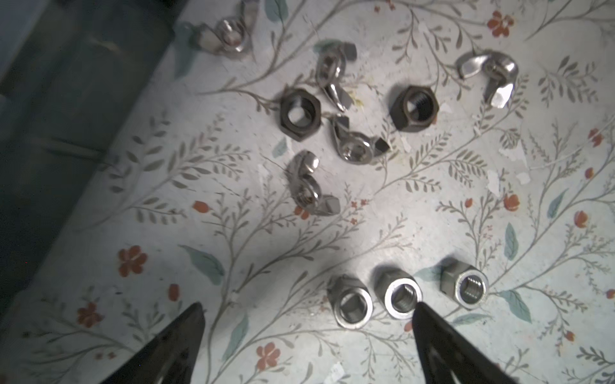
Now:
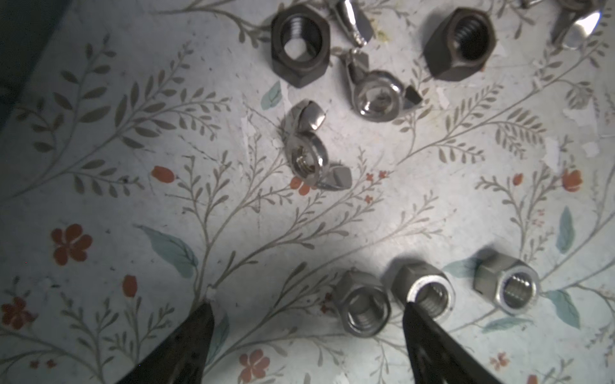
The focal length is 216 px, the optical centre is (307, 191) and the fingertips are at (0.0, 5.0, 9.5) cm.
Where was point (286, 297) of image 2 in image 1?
[292, 299]
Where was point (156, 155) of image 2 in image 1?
[196, 193]
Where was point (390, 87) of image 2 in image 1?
[363, 143]
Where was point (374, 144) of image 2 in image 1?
[356, 180]
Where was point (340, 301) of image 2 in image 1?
[334, 302]
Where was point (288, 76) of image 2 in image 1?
[291, 134]
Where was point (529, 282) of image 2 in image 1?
[480, 282]
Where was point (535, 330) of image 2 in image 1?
[494, 324]
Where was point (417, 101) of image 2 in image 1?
[385, 149]
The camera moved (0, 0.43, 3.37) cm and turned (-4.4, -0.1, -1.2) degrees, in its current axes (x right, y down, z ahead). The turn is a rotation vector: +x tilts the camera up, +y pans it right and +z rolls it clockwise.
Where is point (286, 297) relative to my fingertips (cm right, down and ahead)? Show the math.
Match in image 1: (292, 299)
Lens distortion: small, but non-square pixels can throw off triangulation
Estimated depth ≈ 10.2 cm
Right of the camera ≈ -1.0 cm
Down from the camera ≈ 4.7 cm
Offset = (right, down, depth) - fingertips = (-1.0, 4.7, 10.2) - (0.0, 5.0, 9.5) = (-1.0, -0.3, 0.7) cm
Between the fingers? maybe
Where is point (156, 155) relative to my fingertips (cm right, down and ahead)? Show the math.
Match in image 1: (196, 193)
Lens distortion: small
Without the rotation = (196, 193) rotated by (4.4, 0.1, 1.2) degrees = (196, 174)
Disparity in x = 196 - 156 = 40 px
Pixels from centre = 196 - 307 = -111 px
Depth = (focal length * move right - pixels from centre * move ahead) / disparity = (216 * 0 - (-111) * 3.37) / 40 = (0 - (-374.07)) / 40 = 374.07 / 40 = 9.4 cm
Right of the camera = (x - centre x) * depth / focal length = (156 - 307) * 9.4 / 216 = -6.6 cm
Down from the camera = (y - centre y) * depth / focal length = (155 - 191) * 9.4 / 216 = -1.6 cm
Offset = (right, down, depth) - fingertips = (-6.6, -1.6, 9.4) - (0.0, 5.0, 9.5) = (-6.6, -6.6, -0.1) cm
Between the fingers? no
